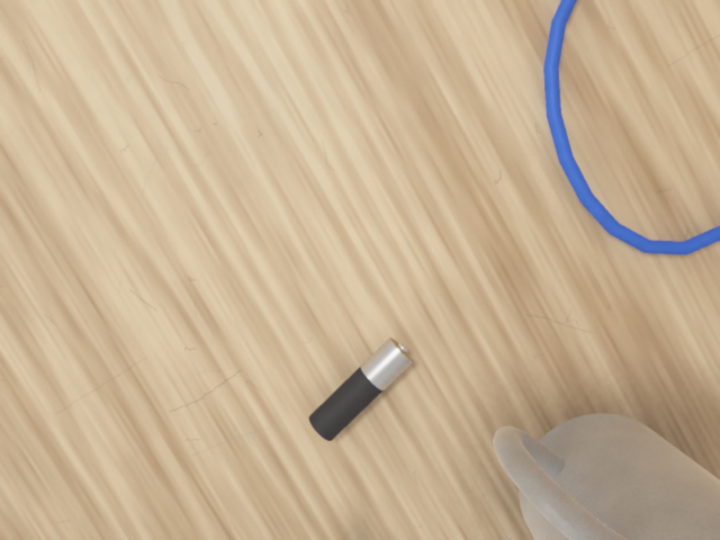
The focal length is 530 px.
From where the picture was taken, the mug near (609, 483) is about 7.2 inches away.
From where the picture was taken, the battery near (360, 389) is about 8.6 inches away.
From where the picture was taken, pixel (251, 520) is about 9.5 inches away.
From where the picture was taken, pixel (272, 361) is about 9.2 inches away.
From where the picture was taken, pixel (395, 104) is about 8.8 inches away.
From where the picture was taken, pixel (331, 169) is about 8.9 inches away.
